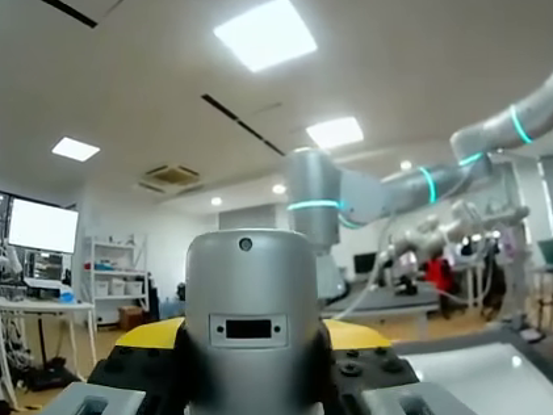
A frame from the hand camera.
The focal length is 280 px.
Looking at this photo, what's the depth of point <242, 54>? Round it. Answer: 1.9 metres.
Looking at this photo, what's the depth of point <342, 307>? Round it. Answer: 1.6 metres.
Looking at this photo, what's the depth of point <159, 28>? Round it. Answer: 1.6 metres.
